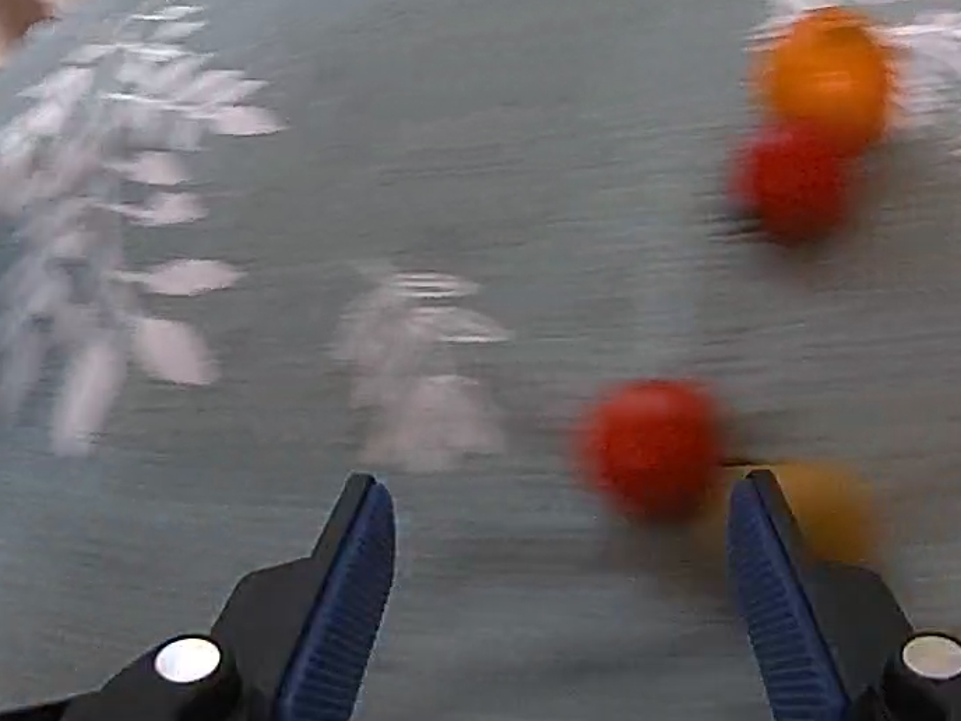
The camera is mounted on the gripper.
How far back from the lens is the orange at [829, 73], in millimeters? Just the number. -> 203
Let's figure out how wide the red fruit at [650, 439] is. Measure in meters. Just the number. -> 0.025
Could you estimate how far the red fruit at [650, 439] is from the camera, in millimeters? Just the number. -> 154
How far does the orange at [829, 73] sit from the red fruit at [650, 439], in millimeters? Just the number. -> 107
